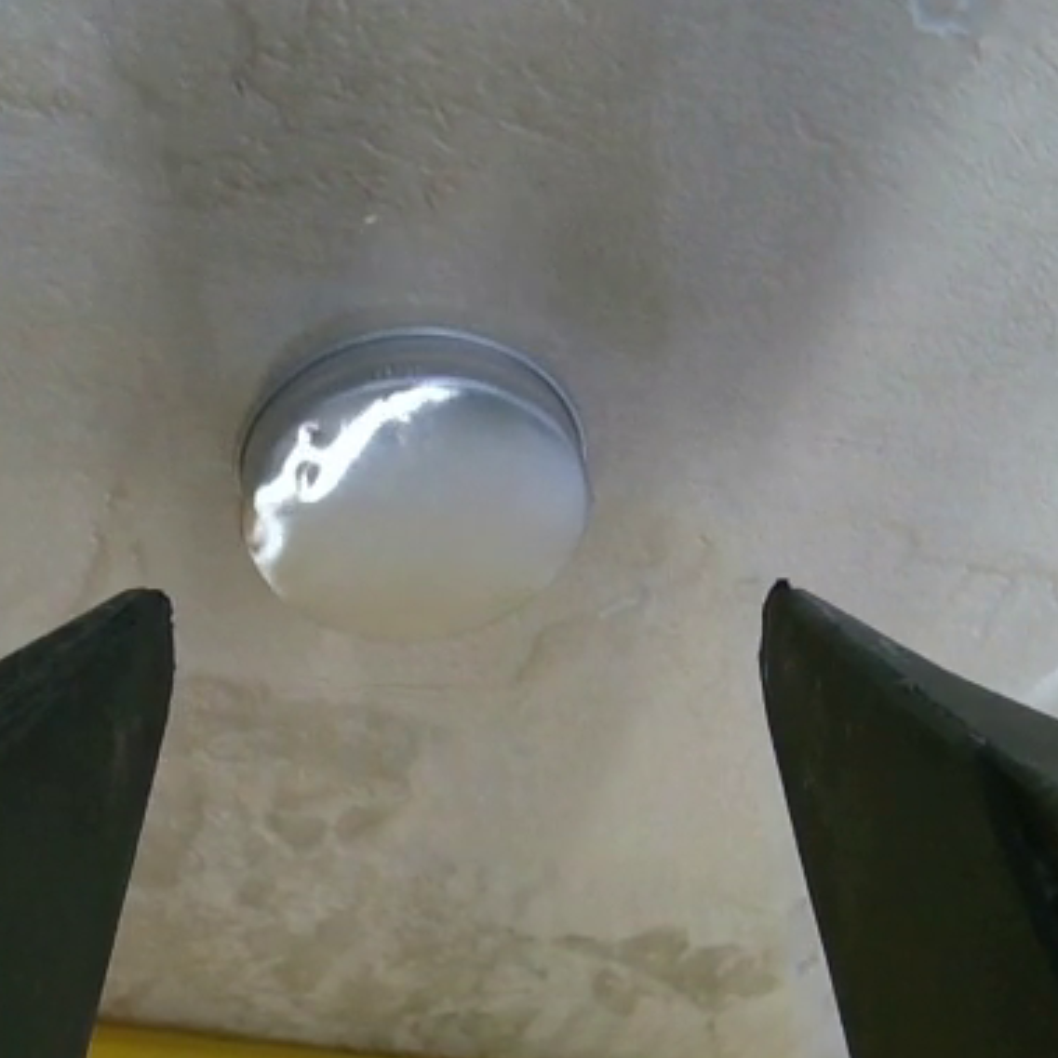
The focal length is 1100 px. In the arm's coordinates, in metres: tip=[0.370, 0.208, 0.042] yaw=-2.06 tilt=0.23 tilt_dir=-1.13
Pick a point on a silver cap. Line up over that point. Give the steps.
Silver cap: pixel (417, 487)
Spot straight below the gripper: (442, 497)
Error right in the picture ≈ -0.005 m
Error up in the picture ≈ 0.002 m
Picture right, in the arm's axes = (cos(yaw), sin(yaw)) = (cos(-2.06), sin(-2.06)) = (-0.470, -0.883)
Picture up, in the arm's axes = (-sin(yaw), cos(yaw)) = (0.883, -0.470)
Move = error right × picture right + error up × picture up = -0.005 × (-0.470, -0.883) + 0.002 × (0.883, -0.470) = (0.004, 0.003) m
Goal = tip + move = (0.370, 0.208) + (0.004, 0.003) = (0.374, 0.211) m
Distance to move = √(0.004² + 0.003²) = 0.005 m
Lined up already (within 0.02 m)? 0.005 < 0.02, so yes
